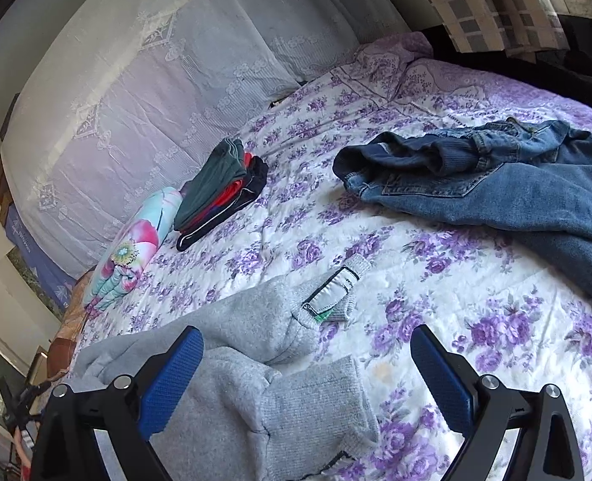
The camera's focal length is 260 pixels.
**I need to know: is the spot at pixel column 499, row 275 nearer the camera than the spot at pixel column 139, row 234 is? (yes/no)**
Yes.

**Is the spot at pixel column 464, row 288 or is the spot at pixel column 454, row 191 the farther one from the camera?**
The farther one is the spot at pixel column 454, row 191.

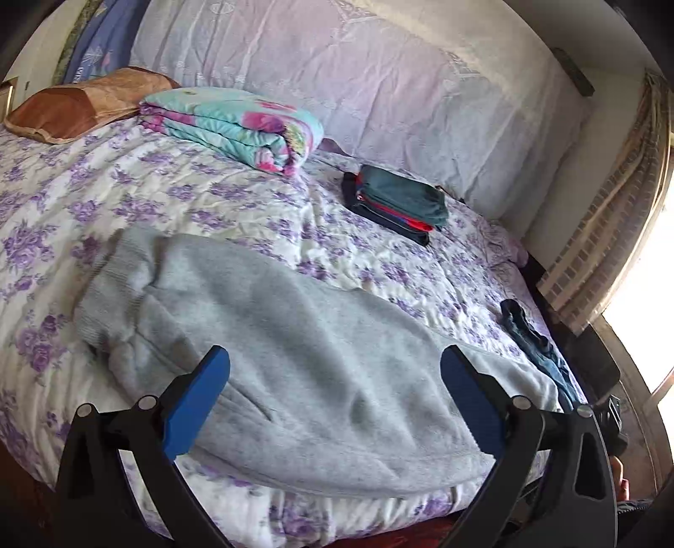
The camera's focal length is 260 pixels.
**I need to know: is the spot at pixel column 543, row 263 nearer the camera than the spot at pixel column 153, row 280 is? (yes/no)**
No.

**Is the spot at pixel column 333, row 350 or is the spot at pixel column 485, row 358 the farther one from the camera?**
The farther one is the spot at pixel column 485, row 358.

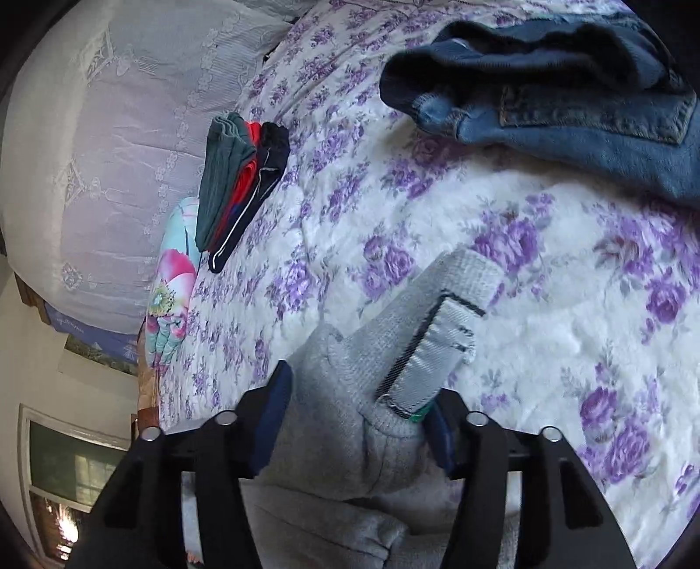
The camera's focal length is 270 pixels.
**I need to know: is the spot at pixel column 449, row 88 nearer the camera than the spot at pixel column 422, row 350 is? (yes/no)**
No.

**Is the spot at pixel column 375, row 502 or is the spot at pixel column 369, row 166 the farther one from the camera?**
The farther one is the spot at pixel column 369, row 166.

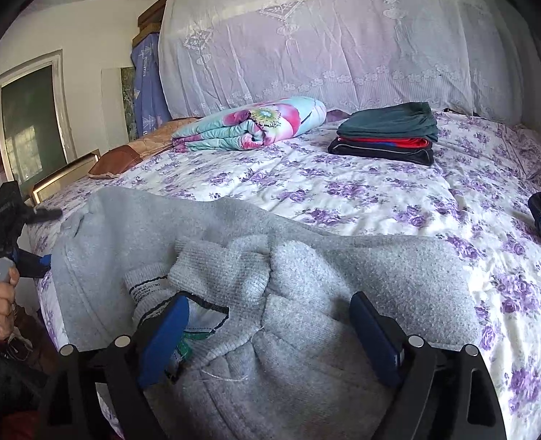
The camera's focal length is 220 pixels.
**I need to know: is the spot at pixel column 126, row 117 nearer the camera than the spot at pixel column 217, row 122 is? (yes/no)**
No.

**Is the spot at pixel column 165, row 210 or is the spot at pixel column 228, row 417 the farther one from the camera?**
The farther one is the spot at pixel column 165, row 210.

